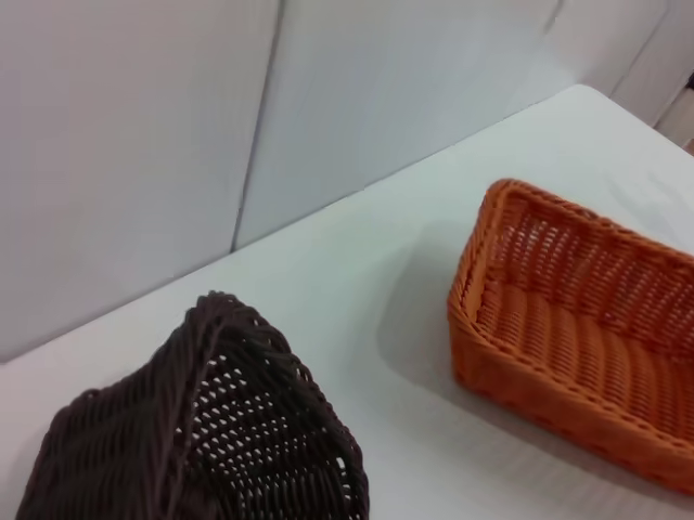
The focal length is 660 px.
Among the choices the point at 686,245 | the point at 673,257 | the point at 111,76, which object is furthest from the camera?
the point at 686,245

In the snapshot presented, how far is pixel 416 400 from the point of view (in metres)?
0.490

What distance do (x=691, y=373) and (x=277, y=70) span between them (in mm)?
423

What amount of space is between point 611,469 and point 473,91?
37.3 cm

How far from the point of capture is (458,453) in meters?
0.467

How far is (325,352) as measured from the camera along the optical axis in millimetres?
500

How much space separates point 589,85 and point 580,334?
48.6 cm

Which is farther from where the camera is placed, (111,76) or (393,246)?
(393,246)

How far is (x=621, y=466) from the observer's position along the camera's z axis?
48.1cm

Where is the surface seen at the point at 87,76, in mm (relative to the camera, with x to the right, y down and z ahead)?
(-126, -94, 334)

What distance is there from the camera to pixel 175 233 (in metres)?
0.476

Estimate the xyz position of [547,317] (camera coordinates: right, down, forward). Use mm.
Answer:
(174, 46, 558)

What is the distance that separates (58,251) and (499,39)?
434mm

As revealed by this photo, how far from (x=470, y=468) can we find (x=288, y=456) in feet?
0.483

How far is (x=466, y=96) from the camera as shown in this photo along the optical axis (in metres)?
0.661

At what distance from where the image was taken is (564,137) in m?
0.790

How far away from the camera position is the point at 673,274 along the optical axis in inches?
21.63

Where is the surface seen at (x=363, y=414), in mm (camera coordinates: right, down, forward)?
(17, 109, 473)

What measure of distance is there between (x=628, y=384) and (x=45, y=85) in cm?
46.6

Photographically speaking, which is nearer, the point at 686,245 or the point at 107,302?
the point at 107,302

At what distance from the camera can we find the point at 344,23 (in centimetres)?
44.2

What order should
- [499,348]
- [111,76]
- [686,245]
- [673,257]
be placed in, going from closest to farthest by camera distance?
[111,76] → [499,348] → [673,257] → [686,245]

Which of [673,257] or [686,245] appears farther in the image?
[686,245]
